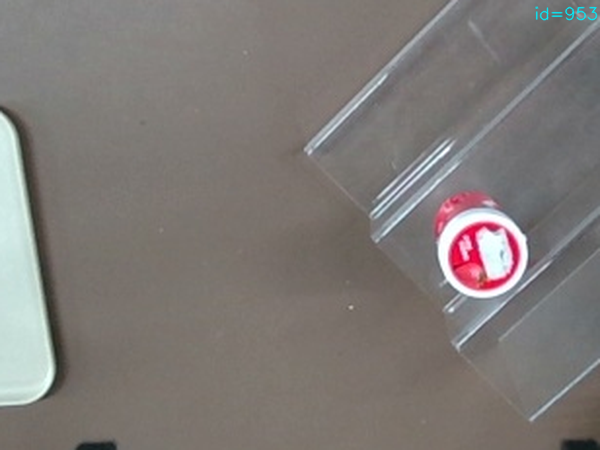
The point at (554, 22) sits 56.9 cm from the camera.
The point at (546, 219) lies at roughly 60.2 cm from the camera.
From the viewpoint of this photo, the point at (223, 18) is 60.5 cm away.
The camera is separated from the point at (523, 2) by 56.8 cm.
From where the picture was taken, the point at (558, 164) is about 59.3 cm away.
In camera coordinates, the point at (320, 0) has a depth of 59.1 cm.
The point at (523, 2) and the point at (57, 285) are 44.3 cm apart.
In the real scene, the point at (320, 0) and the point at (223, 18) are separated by 7.7 cm, point to point.
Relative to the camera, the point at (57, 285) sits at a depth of 67.8 cm.
